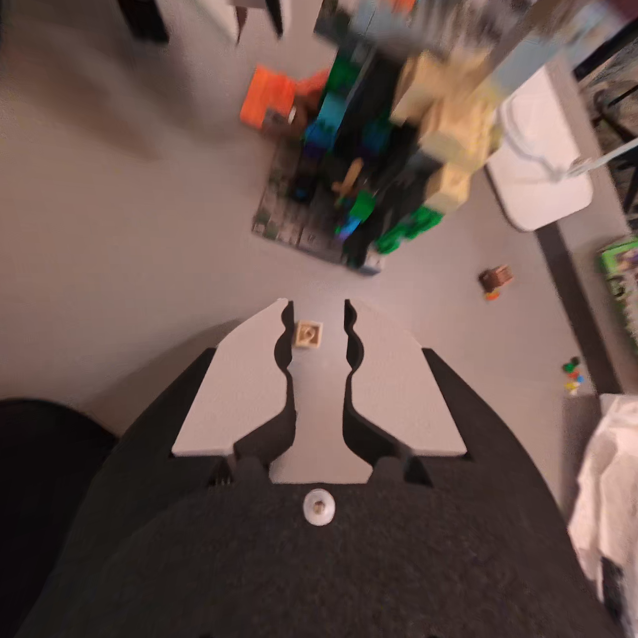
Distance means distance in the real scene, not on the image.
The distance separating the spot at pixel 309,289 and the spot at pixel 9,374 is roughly 16.8 centimetres.
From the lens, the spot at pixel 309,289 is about 19.5 centimetres away.
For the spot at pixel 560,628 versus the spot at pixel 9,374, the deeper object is the spot at pixel 9,374.
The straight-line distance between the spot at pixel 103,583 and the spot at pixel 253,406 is 3.9 centimetres.
